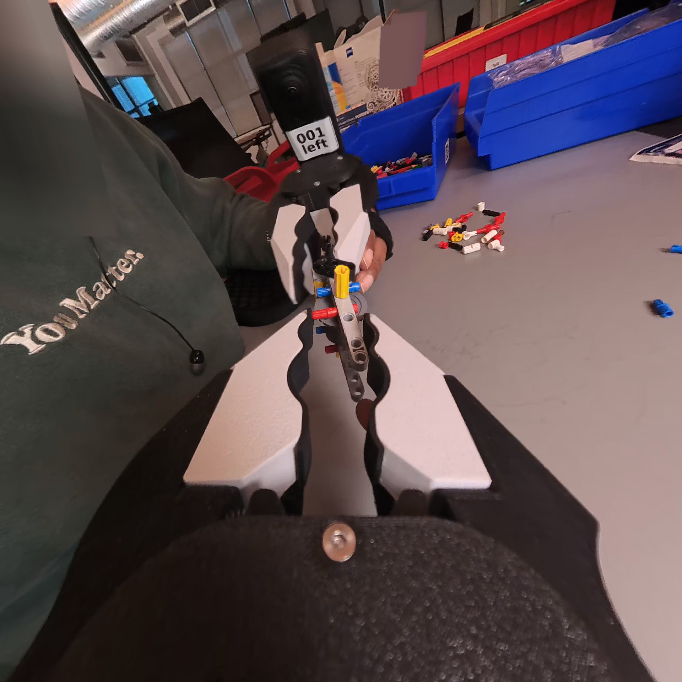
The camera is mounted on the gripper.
How far is the surface at (231, 158) from me, looking through this camera? Tell me briefly.
1161 millimeters or so.
The surface at (509, 96) and the surface at (329, 358): which of them is farther from the lens? Answer in a sentence.
That's the surface at (509, 96).
Is the surface at (180, 400) out past 590 millimeters from the camera?
nope
